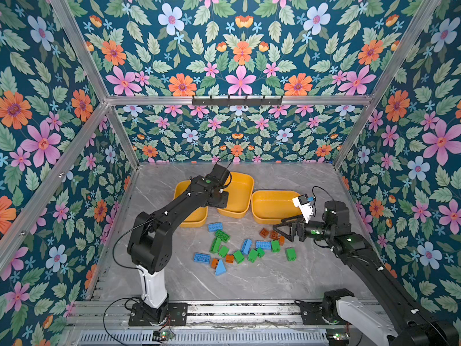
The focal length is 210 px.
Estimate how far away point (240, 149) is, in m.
1.183
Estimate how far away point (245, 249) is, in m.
0.873
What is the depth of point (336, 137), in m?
1.125
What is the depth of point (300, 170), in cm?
119.5
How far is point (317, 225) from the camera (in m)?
0.667
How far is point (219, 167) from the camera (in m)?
0.729
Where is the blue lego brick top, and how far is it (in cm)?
(213, 227), 95.6 cm
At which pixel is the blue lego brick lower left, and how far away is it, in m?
(206, 259), 0.863 m
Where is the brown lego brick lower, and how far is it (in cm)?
(230, 258), 87.5 cm
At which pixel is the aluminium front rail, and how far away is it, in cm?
(246, 322), 73.8 cm
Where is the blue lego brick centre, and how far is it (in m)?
(246, 246), 0.879 m
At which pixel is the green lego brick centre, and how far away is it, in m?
(275, 244), 0.896 m
